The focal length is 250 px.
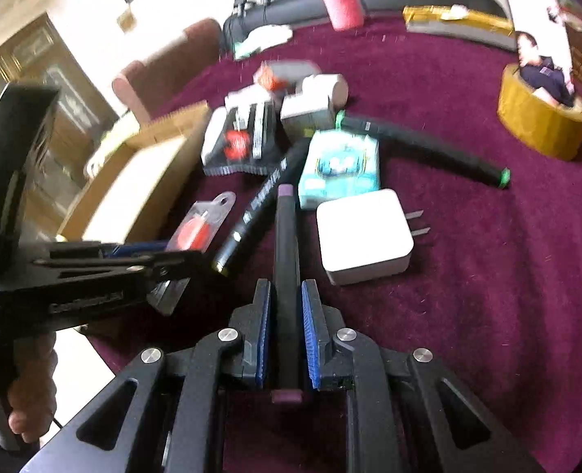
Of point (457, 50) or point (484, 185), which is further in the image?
point (457, 50)

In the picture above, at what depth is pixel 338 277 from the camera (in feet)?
0.443

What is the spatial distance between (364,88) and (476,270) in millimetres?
243

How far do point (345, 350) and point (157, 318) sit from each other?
0.528 feet

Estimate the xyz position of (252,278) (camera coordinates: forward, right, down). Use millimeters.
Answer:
(169, -26, 29)

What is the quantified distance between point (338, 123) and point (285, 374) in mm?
180

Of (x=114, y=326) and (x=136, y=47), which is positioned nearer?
(x=114, y=326)

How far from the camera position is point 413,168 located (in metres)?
0.173

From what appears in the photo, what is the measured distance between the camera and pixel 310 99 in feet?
0.690

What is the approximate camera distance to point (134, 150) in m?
0.367

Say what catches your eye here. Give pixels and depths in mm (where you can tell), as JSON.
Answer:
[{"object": "green-capped marker", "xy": [422, 145], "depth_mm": 159}, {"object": "tape roll", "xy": [544, 120]}, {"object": "purple cap", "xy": [286, 191], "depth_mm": 179}, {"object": "white charger", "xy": [363, 237], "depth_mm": 132}, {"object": "candle pack", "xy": [202, 226], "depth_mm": 176}]

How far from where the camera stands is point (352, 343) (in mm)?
77

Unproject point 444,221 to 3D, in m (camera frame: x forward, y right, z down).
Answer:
(0.142, 0.101, -0.009)

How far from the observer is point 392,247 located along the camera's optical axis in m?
0.123

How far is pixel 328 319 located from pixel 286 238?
64mm

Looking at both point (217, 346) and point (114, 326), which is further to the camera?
point (114, 326)

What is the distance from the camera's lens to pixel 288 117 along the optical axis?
0.691 ft

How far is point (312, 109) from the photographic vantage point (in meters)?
0.202
